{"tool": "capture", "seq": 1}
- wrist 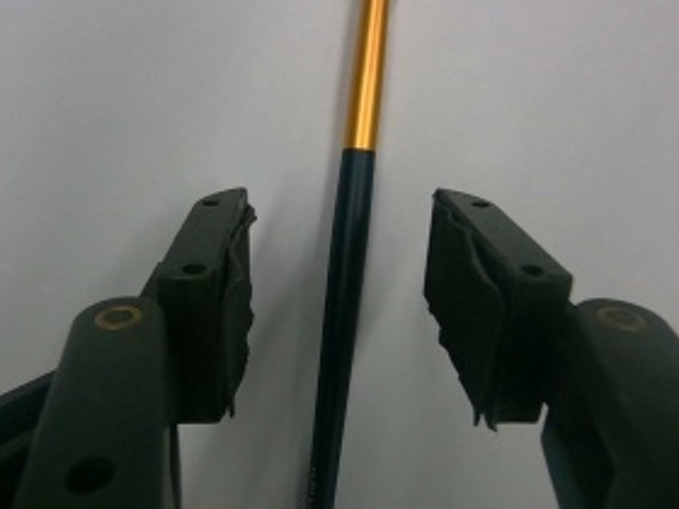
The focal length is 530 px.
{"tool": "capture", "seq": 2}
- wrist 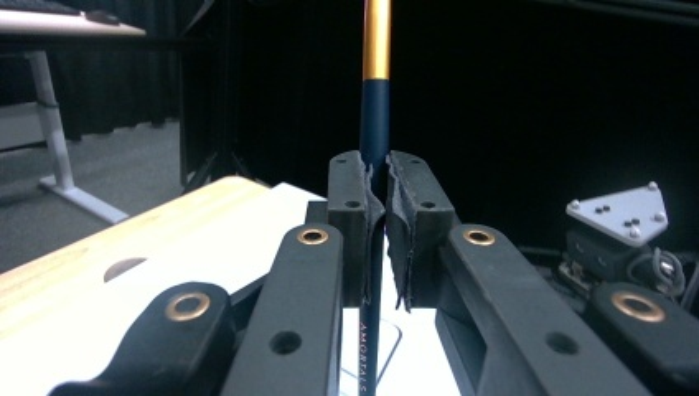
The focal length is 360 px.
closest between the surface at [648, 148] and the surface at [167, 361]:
The surface at [167, 361].
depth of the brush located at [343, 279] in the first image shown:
4.6 inches.
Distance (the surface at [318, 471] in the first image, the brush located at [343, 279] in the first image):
1.7 inches.
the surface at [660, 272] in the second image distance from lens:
9.4 inches.
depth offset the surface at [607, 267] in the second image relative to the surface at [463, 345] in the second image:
7.2 inches.
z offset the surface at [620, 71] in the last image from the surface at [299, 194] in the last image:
4.4 inches.
